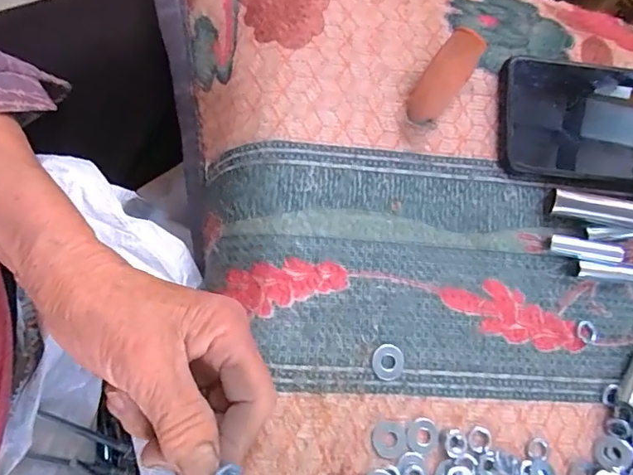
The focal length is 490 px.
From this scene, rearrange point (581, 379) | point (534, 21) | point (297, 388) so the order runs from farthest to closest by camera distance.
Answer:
point (534, 21)
point (581, 379)
point (297, 388)

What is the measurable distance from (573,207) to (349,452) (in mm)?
193

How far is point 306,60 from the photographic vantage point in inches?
11.54

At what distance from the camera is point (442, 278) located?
0.946ft

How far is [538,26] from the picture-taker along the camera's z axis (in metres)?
0.331

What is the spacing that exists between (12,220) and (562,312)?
0.305 m

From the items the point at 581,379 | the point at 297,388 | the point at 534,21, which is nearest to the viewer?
the point at 297,388

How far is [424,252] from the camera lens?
0.950 ft

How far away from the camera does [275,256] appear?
27.6cm

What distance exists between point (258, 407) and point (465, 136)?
0.201 m

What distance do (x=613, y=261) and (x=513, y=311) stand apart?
0.066m

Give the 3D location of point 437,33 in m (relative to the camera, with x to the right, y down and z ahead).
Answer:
(0.079, -0.133, 0.312)

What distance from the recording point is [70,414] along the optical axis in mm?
374

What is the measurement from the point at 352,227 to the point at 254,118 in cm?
8.8

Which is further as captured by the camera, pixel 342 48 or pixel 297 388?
pixel 342 48

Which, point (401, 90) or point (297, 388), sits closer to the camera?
point (297, 388)

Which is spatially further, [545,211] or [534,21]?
[534,21]

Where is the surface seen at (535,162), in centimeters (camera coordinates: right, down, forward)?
(13.1, -4.5, 29.1)

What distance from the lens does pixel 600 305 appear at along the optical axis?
0.301m

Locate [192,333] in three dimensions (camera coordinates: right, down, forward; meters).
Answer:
(-0.056, 0.043, 0.221)

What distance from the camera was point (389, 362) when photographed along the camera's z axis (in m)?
0.277

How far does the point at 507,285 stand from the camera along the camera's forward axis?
0.965ft
